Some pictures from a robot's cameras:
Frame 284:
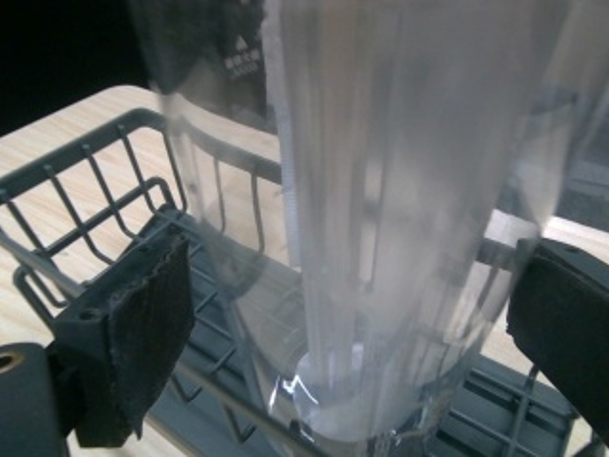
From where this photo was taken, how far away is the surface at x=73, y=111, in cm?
43.7 cm.
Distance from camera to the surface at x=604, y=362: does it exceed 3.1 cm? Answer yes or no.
Yes.
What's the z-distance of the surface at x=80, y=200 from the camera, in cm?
32.6 cm.
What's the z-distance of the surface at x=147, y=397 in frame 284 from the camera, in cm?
7.5 cm.
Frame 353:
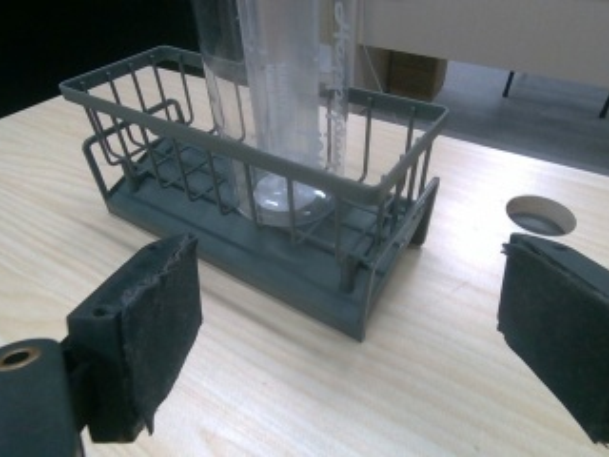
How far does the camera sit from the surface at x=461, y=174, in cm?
36.0 cm.
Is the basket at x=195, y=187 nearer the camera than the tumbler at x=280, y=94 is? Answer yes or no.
No.
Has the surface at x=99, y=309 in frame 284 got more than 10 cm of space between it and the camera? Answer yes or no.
No.
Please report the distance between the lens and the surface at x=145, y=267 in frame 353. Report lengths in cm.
7.8 cm.
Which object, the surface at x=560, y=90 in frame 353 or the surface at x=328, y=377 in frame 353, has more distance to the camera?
The surface at x=560, y=90 in frame 353.
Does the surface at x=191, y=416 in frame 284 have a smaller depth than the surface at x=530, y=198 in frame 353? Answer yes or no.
Yes.
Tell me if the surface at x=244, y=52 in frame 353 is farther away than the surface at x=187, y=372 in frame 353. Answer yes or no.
No.
